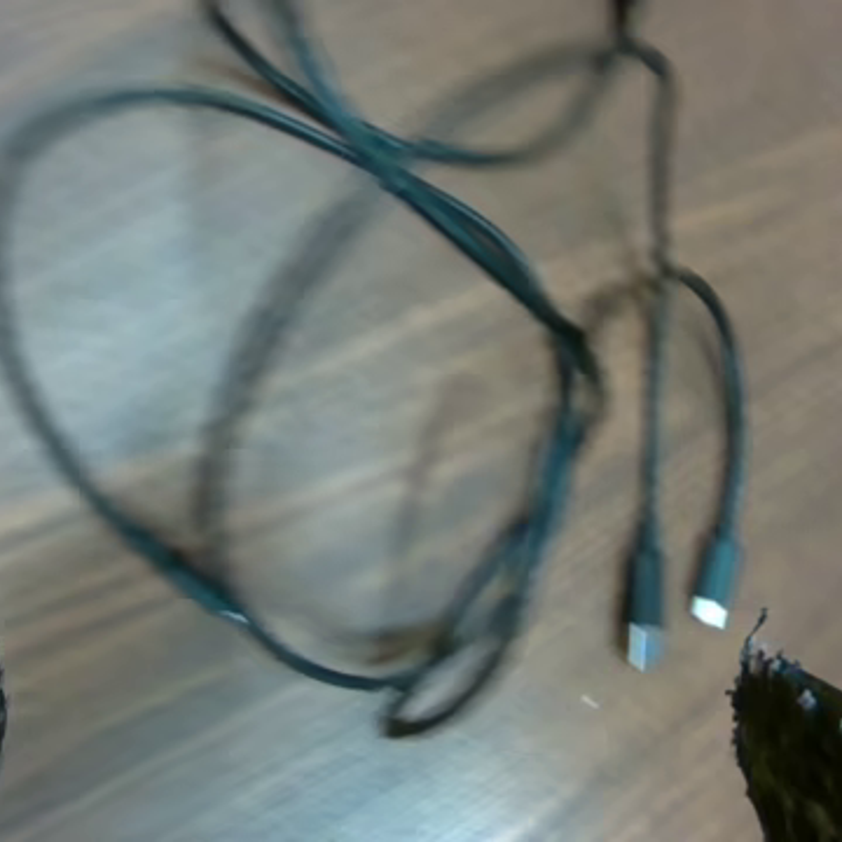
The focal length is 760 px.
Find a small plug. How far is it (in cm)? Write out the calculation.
Pixel: (719, 557)
Opposite edges: (706, 622), (729, 529)
Apparent span = √((729 - 706)² + (622 - 529)²) = 96 px
Actual span ≈ 3.4 cm
Distance = focal length · actual span / apparent span = 760 · 3.4 / 96 = 26.9 cm
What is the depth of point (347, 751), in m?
0.234
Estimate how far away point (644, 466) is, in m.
0.264
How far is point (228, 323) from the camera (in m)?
0.231
